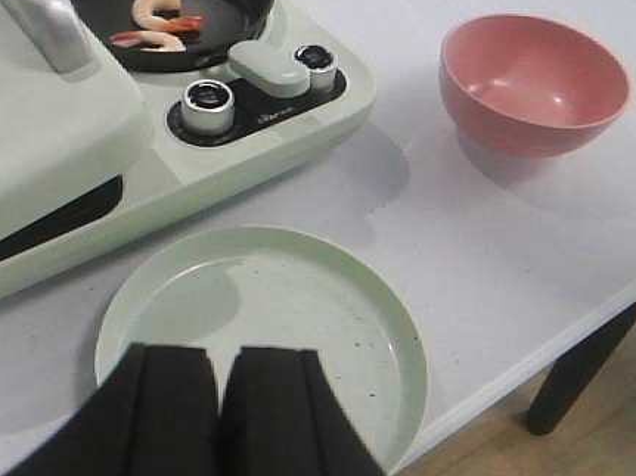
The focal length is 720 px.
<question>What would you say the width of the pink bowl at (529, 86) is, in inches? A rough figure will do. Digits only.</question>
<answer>5</answer>
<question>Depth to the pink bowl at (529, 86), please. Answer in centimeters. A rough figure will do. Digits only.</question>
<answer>57</answer>
